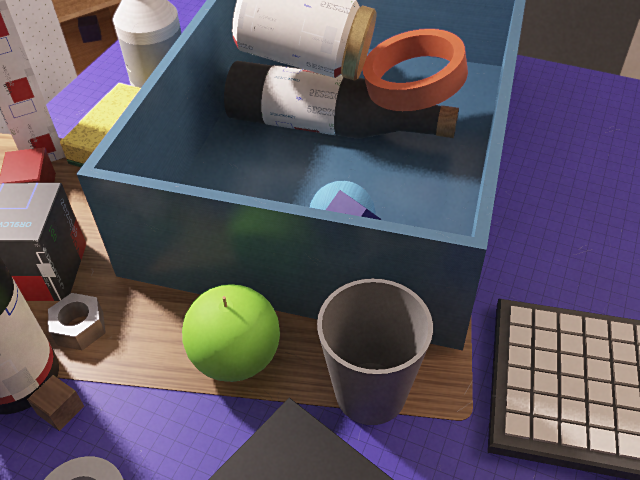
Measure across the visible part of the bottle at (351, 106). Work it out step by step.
True size ≈ 23.0 cm
Edge pixels: (225, 88), (456, 122)
Size in the image = √((456 − 225)² + (122 − 88)²) = 233 px
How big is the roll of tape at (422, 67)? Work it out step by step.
True size ≈ 9.1 cm
Edge pixels: (366, 82), (465, 57)
Size in the image = √((465 − 366)² + (82 − 57)²) = 102 px
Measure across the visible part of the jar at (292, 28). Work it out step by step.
True size ≈ 12.0 cm
Edge pixels: (234, 17), (369, 43)
Size in the image = √((369 − 234)² + (43 − 17)²) = 137 px
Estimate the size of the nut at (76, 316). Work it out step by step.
True size ≈ 4.4 cm
Edge pixels: (76, 294), (76, 348)
Size in the image = 348 − 294 = 54 px
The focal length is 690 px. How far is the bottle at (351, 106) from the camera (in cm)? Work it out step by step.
Distance from the camera = focal length × true size ÷ size in the image = 690 × 23.0 ÷ 233 = 68.1 cm
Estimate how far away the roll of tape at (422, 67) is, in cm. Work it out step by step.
Distance from the camera = focal length × true size ÷ size in the image = 690 × 9.1 ÷ 102 = 61.6 cm
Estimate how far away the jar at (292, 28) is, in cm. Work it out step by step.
Distance from the camera = focal length × true size ÷ size in the image = 690 × 12.0 ÷ 137 = 60.4 cm
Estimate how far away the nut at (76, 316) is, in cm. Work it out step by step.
Distance from the camera = focal length × true size ÷ size in the image = 690 × 4.4 ÷ 54 = 56.2 cm
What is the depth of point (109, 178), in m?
0.507
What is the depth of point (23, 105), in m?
0.648
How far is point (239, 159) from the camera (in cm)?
69.4
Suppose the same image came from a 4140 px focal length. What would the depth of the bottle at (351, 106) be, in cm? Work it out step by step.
Distance from the camera = focal length × true size ÷ size in the image = 4140 × 23.0 ÷ 233 = 408.7 cm
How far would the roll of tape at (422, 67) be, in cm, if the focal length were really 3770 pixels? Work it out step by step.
Distance from the camera = focal length × true size ÷ size in the image = 3770 × 9.1 ÷ 102 = 336.3 cm
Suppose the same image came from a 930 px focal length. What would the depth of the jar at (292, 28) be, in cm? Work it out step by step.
Distance from the camera = focal length × true size ÷ size in the image = 930 × 12.0 ÷ 137 = 81.5 cm
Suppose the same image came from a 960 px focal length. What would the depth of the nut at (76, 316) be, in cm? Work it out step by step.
Distance from the camera = focal length × true size ÷ size in the image = 960 × 4.4 ÷ 54 = 78.2 cm
